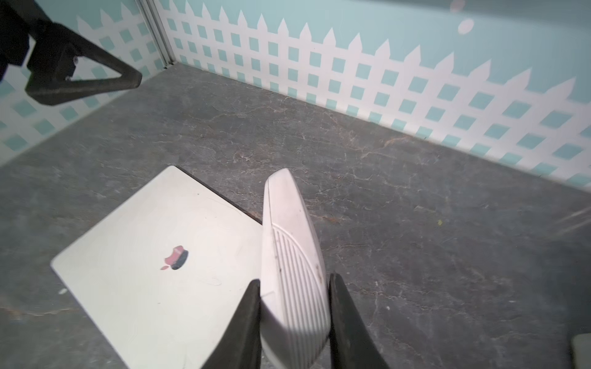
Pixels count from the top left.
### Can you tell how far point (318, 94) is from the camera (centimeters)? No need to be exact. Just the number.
58

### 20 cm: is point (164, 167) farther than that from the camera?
yes

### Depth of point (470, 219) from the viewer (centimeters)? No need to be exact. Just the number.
37

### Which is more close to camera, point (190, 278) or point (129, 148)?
point (190, 278)

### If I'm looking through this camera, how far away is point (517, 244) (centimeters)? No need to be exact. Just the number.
34

